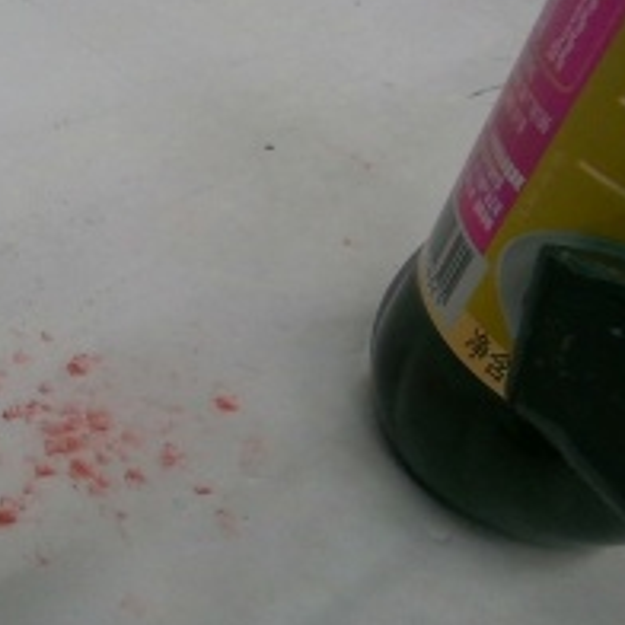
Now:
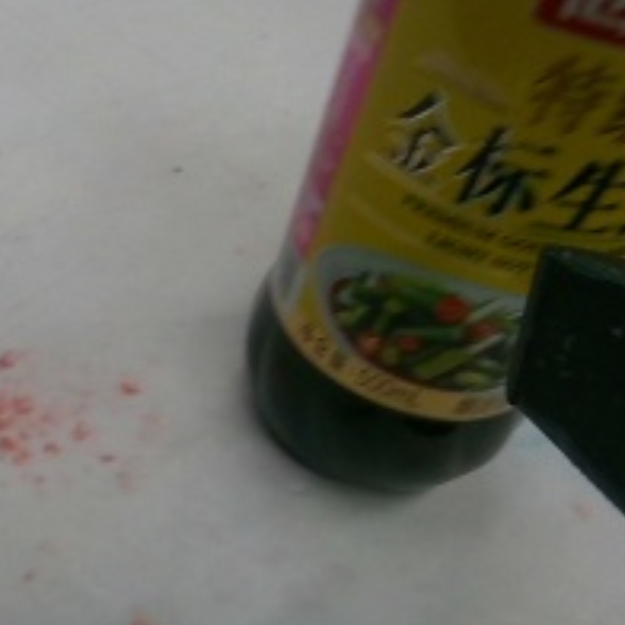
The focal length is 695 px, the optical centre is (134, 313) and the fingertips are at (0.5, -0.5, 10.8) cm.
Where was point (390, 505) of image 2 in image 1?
[558, 563]
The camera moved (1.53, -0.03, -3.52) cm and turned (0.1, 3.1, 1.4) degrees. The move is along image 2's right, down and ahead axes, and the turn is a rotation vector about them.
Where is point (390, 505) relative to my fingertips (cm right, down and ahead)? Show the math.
Same point in image 1: (558, 563)
Lens distortion: small
Without the rotation = (558, 563) rotated by (-0.1, -3.1, -1.4) degrees = (514, 547)
Shift in x = 514 − 390 = 124 px
Pixels from centre = 514 − 134 = 380 px
Depth = (focal length × move right − pixels from centre × move ahead) ÷ shift = (695 × 1.53 − 380 × (-3.52)) ÷ 124 = (1063.35 − (-1337.6)) ÷ 124 = 2400.95 ÷ 124 = 19.4 cm
Right of the camera = (x − centre x) × depth ÷ focal length = (390 − 134) × 19.4 ÷ 695 = 7.1 cm
Down from the camera = (y − centre y) × depth ÷ focal length = (505 − 313) × 19.4 ÷ 695 = 5.4 cm
From the fingertips = (right, down, depth) − fingertips = (7.1, 5.4, 19.4) − (0.5, -0.5, 10.8) = (6.6, 5.9, 8.6) cm
Between the fingers? no
